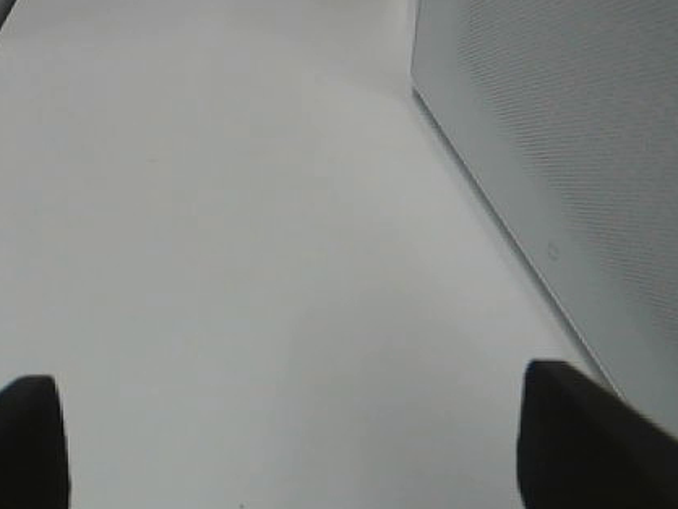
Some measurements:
measured depth of the white dotted panel located at (626, 171) = 35 centimetres
measured depth of the surface at (489, 279) = 47 centimetres
measured depth of the surface at (292, 342) = 44 centimetres
measured depth of the surface at (200, 423) = 41 centimetres
measured depth of the surface at (662, 167) = 33 centimetres
measured depth of the surface at (25, 138) = 55 centimetres
depth reading for the surface at (635, 375) = 40 centimetres
Euclidean the surface at (200, 423)–the white dotted panel located at (626, 171) = 24 centimetres
